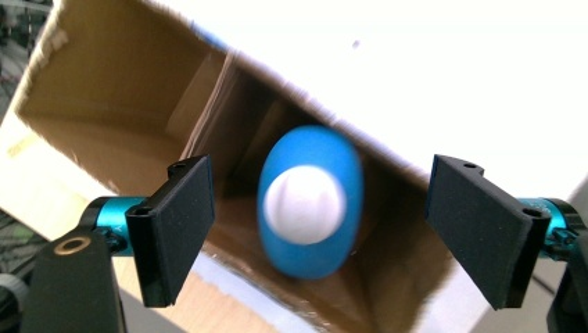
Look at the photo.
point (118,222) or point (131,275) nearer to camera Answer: point (118,222)
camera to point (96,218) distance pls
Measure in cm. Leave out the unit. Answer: 7.5
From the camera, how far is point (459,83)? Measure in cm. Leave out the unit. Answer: 29.7
